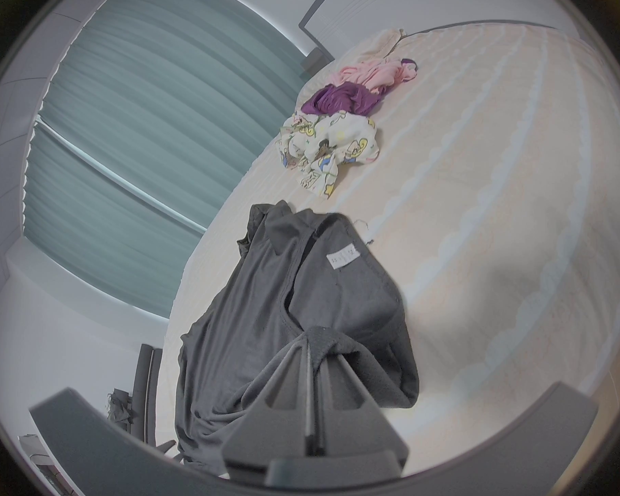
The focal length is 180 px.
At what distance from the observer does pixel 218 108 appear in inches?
41.81

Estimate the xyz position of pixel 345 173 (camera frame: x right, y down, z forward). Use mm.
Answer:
(56, -117, 264)

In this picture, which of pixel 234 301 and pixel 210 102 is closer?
pixel 234 301

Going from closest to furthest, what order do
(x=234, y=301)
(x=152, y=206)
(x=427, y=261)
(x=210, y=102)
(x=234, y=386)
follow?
(x=427, y=261) < (x=234, y=386) < (x=234, y=301) < (x=210, y=102) < (x=152, y=206)

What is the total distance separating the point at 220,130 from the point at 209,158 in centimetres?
24.7

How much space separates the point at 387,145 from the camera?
225mm

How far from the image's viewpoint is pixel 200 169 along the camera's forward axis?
4.162ft

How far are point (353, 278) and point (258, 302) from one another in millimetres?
156

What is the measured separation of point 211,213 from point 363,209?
165.9 cm

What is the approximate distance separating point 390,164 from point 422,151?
4.4cm

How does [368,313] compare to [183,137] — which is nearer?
[368,313]

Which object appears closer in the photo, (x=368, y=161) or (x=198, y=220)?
(x=368, y=161)

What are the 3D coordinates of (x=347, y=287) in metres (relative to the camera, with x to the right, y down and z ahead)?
(0.036, 0.038, 0.168)

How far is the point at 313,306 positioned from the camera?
0.185 m

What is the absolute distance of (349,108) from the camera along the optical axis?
0.283 m

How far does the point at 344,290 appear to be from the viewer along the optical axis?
0.169 m

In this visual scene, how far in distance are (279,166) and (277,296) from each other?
1.555ft

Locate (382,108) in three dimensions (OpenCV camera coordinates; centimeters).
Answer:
(15.0, -28.9, 29.3)

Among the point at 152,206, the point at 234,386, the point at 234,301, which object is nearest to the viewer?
the point at 234,386

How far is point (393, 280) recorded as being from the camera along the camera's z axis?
0.463ft

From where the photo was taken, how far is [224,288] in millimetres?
363

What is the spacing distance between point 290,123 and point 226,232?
47.3 cm

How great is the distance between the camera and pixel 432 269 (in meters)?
0.122
